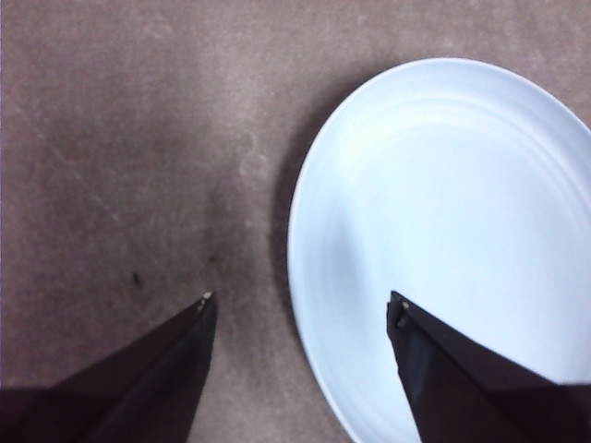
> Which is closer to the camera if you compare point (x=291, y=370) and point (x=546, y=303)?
point (x=291, y=370)
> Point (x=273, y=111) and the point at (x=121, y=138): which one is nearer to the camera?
the point at (x=121, y=138)
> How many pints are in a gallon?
8 pints
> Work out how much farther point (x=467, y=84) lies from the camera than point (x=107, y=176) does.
5.2 cm
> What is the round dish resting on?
The dish is resting on a brown, speckled surface.
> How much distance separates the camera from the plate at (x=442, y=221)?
21.7 cm
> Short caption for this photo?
Gripper above a pale, empty plate
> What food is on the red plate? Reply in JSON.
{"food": null, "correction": "The plate is white or pale blue, not red, and no food is visible on it."}
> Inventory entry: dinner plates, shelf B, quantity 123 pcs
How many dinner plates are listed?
The entry lists 123 pieces.
